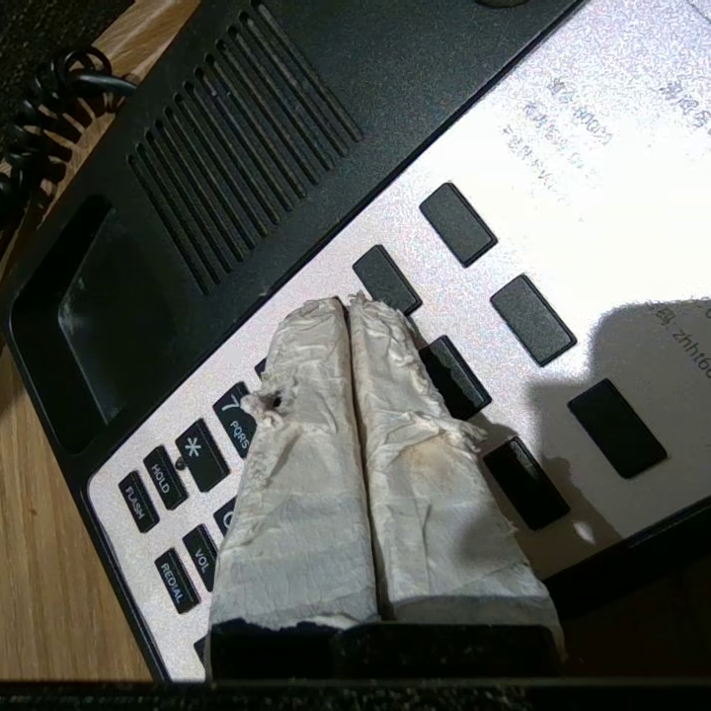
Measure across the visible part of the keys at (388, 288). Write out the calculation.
Actual span ≈ 1.5 cm
Opposite edges: (364, 255), (408, 316)
Span in pixels = √((408 − 364)² + (316 − 255)²) = 75 px
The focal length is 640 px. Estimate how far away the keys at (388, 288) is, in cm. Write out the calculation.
Distance from the camera = focal length × actual span / span in pixels = 640 × 1.5 / 75 = 12.8 cm
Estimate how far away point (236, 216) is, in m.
0.145
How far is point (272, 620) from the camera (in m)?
0.070
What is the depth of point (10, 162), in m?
0.237
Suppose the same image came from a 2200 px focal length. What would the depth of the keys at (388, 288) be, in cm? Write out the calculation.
Distance from the camera = focal length × actual span / span in pixels = 2200 × 1.5 / 75 = 44.0 cm
